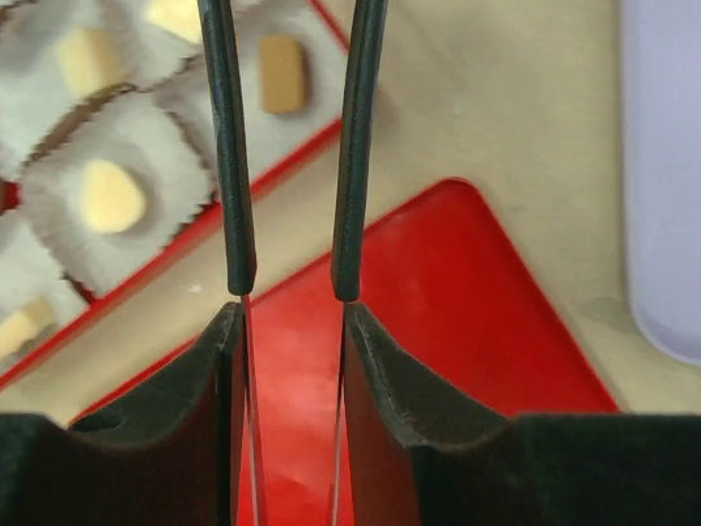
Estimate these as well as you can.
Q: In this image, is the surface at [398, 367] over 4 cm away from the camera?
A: Yes
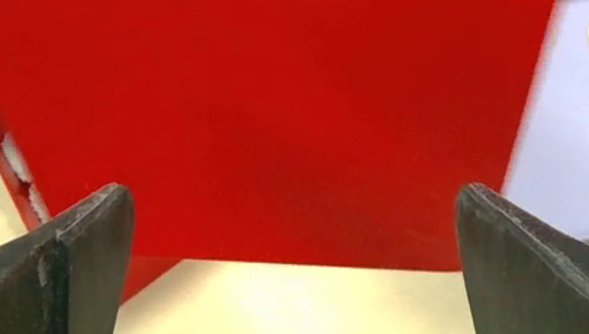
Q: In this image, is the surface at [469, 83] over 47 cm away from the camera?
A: No
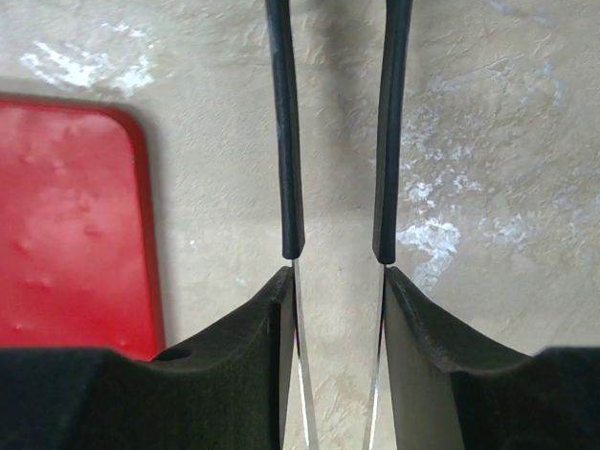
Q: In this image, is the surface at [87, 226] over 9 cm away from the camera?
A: Yes
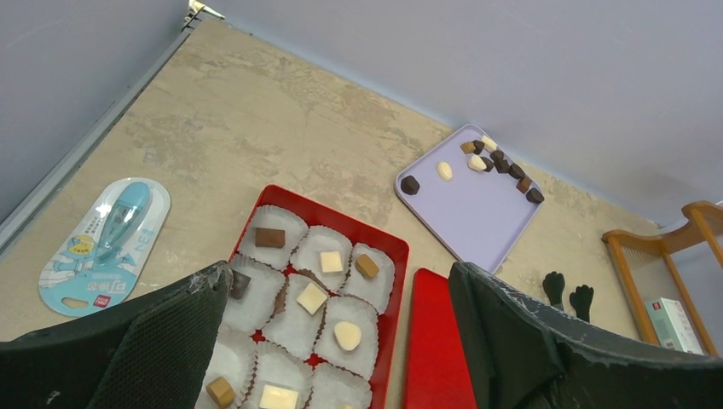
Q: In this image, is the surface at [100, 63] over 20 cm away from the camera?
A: Yes
